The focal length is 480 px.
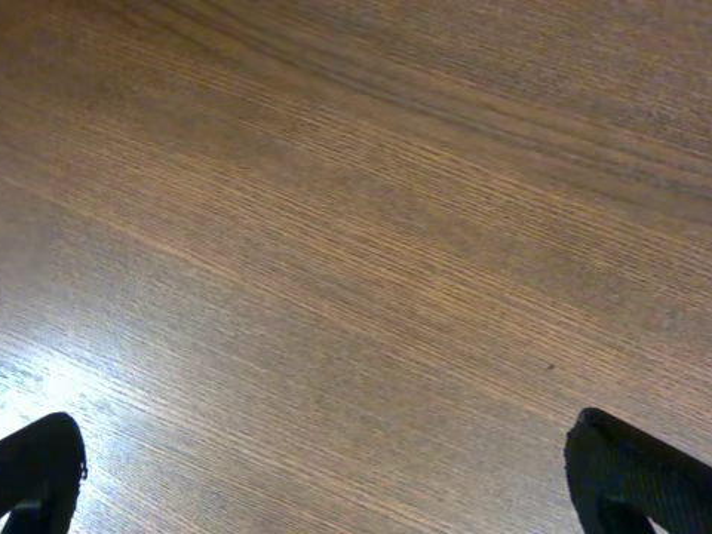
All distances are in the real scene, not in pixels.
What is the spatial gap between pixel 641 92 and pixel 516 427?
162mm

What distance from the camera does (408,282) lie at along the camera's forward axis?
226 millimetres

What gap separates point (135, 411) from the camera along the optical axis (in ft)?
0.77

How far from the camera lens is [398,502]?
8.70 inches

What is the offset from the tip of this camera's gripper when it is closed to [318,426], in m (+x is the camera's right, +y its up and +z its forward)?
(-0.013, -0.041, 0.131)

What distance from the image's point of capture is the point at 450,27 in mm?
232

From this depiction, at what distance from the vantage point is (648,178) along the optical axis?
0.721ft

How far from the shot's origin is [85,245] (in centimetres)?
24.2

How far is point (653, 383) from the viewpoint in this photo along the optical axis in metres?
0.21

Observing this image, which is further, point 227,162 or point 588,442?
point 227,162

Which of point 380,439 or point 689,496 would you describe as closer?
point 689,496

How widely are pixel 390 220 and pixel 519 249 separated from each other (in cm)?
6.0

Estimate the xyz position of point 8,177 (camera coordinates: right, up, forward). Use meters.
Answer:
(-0.187, 0.048, 0.249)

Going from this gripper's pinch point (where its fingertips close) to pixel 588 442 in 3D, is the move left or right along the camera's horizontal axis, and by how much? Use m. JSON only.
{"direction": "right", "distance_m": 0.049}

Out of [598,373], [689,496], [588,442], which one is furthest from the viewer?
[598,373]

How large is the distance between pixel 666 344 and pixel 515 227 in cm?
8.2

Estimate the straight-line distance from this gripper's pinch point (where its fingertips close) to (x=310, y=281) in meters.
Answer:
0.14

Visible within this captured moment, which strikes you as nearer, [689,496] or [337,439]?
[689,496]

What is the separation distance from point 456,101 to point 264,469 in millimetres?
197

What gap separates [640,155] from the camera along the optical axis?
22.1 cm

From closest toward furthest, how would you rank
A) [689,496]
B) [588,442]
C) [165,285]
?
[689,496] → [588,442] → [165,285]

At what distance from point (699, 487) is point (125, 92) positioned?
273 mm

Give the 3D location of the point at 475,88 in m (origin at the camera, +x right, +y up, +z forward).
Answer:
(0.056, 0.084, 0.229)

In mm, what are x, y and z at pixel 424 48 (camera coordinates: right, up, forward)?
(33, 105, 233)

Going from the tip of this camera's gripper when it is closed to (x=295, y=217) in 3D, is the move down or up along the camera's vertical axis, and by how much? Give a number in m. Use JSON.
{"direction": "up", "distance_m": 0.058}

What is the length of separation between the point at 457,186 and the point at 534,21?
8.6 centimetres

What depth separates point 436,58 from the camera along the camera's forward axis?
23.2 centimetres
